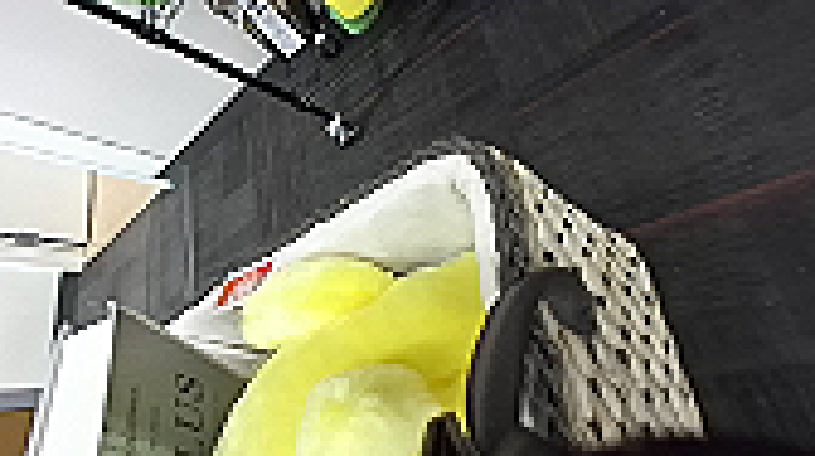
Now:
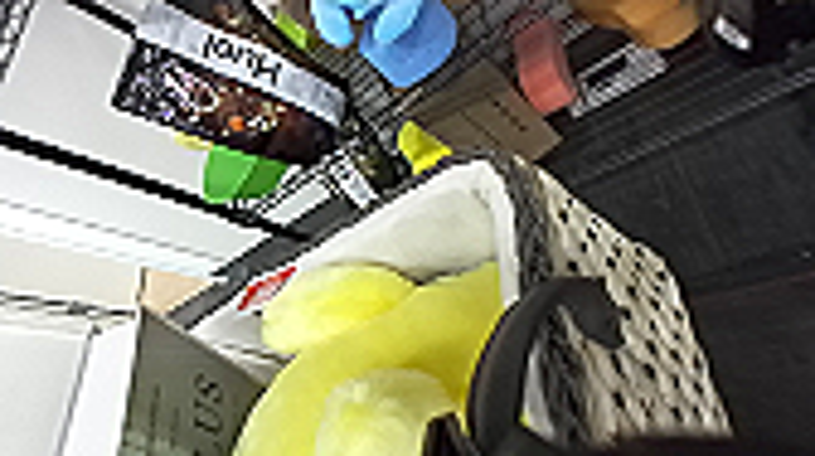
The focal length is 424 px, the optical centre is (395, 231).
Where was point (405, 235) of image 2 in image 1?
moved
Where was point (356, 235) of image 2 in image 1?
moved
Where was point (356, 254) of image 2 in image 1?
moved
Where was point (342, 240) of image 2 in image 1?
moved
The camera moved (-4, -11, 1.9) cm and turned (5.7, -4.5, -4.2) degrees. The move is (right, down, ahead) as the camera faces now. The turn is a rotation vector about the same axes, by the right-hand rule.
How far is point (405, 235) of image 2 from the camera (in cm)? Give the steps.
In image 1: it moved, so can't triangulate
Estimated depth ≈ 35.3 cm
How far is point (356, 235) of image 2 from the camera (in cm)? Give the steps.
In image 1: it moved, so can't triangulate
Estimated depth ≈ 36.4 cm
